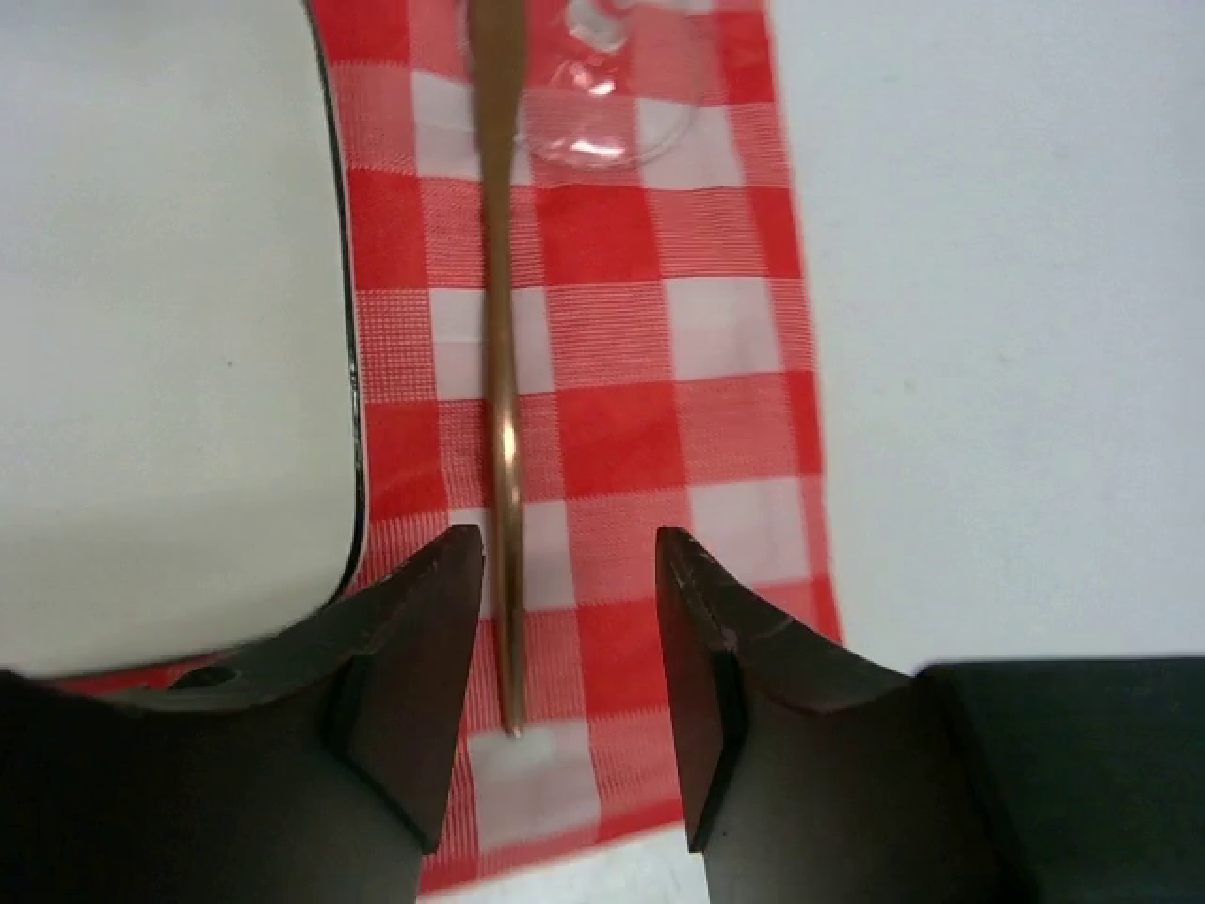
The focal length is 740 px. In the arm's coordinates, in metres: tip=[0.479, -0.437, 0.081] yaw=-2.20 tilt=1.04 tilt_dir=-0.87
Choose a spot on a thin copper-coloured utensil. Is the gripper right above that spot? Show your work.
Thin copper-coloured utensil: at (496, 113)
Going straight down, the gripper lands at: (528, 542)
Gap right in the picture: about -0.010 m
Gap up in the picture: about 0.112 m
Picture right, in the arm's axes = (cos(yaw), sin(yaw)) = (cos(-2.20), sin(-2.20)) = (-0.589, -0.808)
Picture up, in the arm's axes = (-sin(yaw), cos(yaw)) = (0.808, -0.589)
Move = gap right * picture right + gap up * picture up = -0.010 * (-0.589, -0.808) + 0.112 * (0.808, -0.589) = (0.096, -0.058) m
Target = tip + move = (0.479, -0.437) + (0.096, -0.058) = (0.575, -0.495) m
Distance to move = sqrt(0.096^2 + (-0.058)^2) = 0.112 m
Lined up (within 0.02 m)? 0.112 >= 0.02, so no
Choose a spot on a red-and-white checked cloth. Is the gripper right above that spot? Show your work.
Red-and-white checked cloth: at (663, 324)
Going straight down, the gripper lands at: (528, 542)
Gap right in the picture: about 0.036 m
Gap up in the picture: about 0.059 m
Picture right, in the arm's axes = (cos(yaw), sin(yaw)) = (cos(-2.20), sin(-2.20)) = (-0.589, -0.808)
Picture up, in the arm's axes = (-sin(yaw), cos(yaw)) = (0.808, -0.589)
Move = gap right * picture right + gap up * picture up = 0.036 * (-0.589, -0.808) + 0.059 * (0.808, -0.589) = (0.026, -0.064) m
Target = tip + move = (0.479, -0.437) + (0.026, -0.064) = (0.505, -0.501) m
Distance to move = sqrt(0.026^2 + (-0.064)^2) = 0.069 m
Lined up (within 0.02 m)? 0.069 >= 0.02, so no
